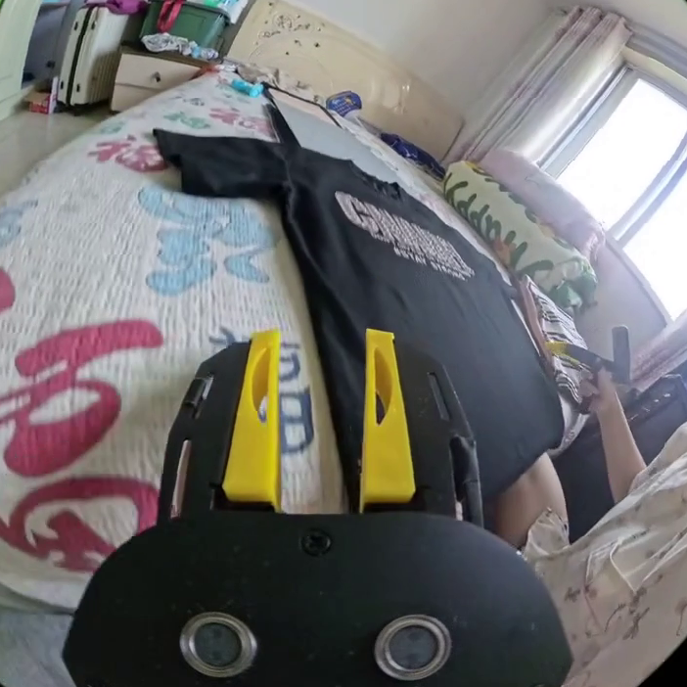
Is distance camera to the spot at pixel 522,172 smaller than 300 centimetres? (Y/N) Y.
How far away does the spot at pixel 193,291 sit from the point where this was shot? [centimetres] Roughly 25.9 centimetres.
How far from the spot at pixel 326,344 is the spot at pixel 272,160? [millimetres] I get 494 millimetres.
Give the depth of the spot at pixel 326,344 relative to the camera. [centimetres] 30.2 centimetres or so.
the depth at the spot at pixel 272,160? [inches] The camera is 20.7 inches from the spot at pixel 272,160.
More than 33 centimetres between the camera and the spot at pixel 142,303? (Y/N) N.
